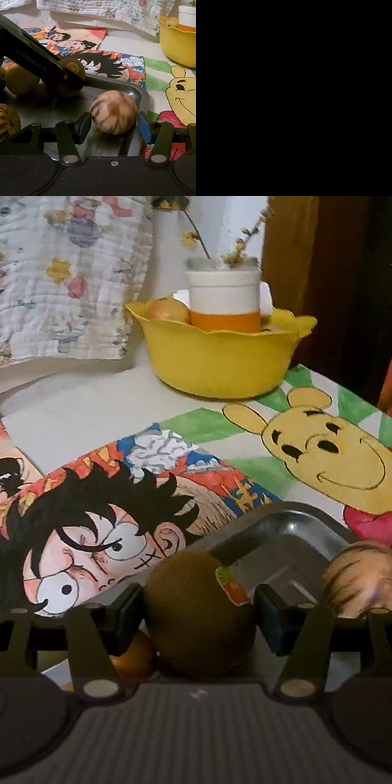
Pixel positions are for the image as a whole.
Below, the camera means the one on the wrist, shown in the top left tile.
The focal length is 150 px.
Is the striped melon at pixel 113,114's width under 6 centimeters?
yes
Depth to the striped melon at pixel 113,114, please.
13.2 centimeters
